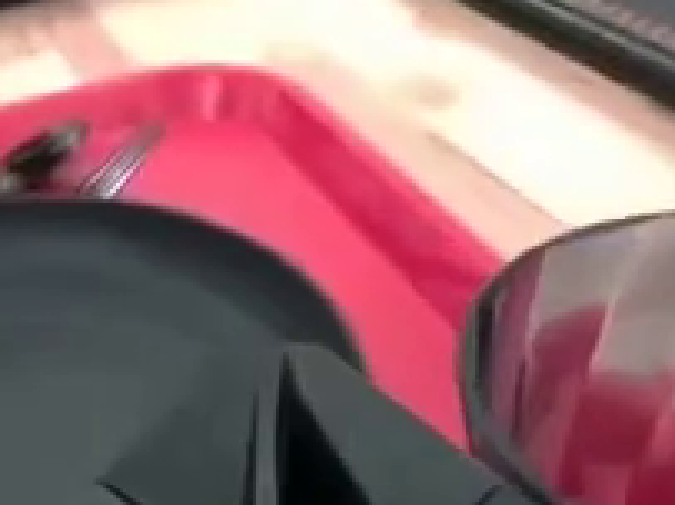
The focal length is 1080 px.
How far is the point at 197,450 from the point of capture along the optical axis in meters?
0.08

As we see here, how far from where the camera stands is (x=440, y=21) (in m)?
0.62

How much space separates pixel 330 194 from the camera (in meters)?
0.45

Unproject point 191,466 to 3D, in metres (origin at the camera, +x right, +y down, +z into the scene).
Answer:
(-0.011, 0.015, 0.076)

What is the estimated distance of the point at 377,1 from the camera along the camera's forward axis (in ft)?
2.15

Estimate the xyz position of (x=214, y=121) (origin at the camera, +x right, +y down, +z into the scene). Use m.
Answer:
(-0.061, -0.064, 0.518)

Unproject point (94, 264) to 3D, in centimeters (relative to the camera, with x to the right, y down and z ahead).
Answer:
(-8.6, 0.4, 37.0)

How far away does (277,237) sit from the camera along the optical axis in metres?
0.43

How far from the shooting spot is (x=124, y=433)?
0.32 m

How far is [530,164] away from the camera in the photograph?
472 mm

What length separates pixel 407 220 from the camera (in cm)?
40.5

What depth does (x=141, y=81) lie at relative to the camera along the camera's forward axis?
52.1 centimetres
